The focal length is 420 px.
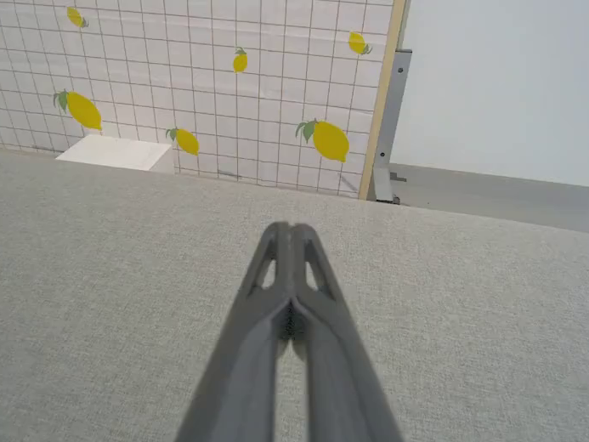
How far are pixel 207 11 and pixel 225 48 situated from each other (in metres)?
0.076

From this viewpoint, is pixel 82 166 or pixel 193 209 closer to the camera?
pixel 193 209

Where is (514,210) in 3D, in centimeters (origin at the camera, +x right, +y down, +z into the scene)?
(54.6, -2.8, 106.7)

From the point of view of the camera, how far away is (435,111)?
100.6 centimetres

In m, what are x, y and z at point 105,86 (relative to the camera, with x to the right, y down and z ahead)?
(-0.420, -0.301, 0.902)

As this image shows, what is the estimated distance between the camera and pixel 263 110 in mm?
879

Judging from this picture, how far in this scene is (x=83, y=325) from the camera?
27.0cm

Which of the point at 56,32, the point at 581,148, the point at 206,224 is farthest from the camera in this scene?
the point at 581,148

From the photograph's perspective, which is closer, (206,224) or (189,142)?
(206,224)

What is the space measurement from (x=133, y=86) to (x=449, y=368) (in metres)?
0.861

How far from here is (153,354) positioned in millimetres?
258

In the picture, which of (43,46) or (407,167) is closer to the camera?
(43,46)

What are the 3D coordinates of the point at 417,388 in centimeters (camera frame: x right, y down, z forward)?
(7.2, 9.8, 25.6)

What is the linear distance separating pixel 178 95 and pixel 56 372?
2.460 feet

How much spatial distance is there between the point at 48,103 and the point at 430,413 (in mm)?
1035

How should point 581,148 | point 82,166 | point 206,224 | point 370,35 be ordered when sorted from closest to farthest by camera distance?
1. point 206,224
2. point 82,166
3. point 370,35
4. point 581,148

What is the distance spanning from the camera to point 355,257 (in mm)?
351

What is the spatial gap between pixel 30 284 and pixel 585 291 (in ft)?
1.399

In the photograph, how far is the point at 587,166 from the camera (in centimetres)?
102.7

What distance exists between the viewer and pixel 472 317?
308mm

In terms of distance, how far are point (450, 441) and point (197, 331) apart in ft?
0.516

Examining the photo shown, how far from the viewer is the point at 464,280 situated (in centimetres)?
34.3

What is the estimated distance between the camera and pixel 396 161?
1.097m
